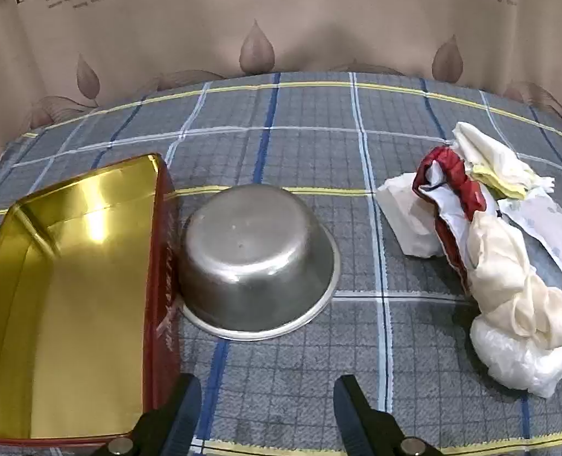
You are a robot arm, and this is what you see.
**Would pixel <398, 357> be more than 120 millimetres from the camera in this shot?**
Yes.

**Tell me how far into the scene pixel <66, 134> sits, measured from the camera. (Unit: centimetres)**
Maybe 44.8 centimetres.

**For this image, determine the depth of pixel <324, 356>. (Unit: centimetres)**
Looks like 19.4 centimetres.

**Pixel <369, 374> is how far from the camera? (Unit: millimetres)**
Looks like 184 millimetres.

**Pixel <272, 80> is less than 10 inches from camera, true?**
No.

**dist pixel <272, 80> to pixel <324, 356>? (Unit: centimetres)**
~39.6 centimetres

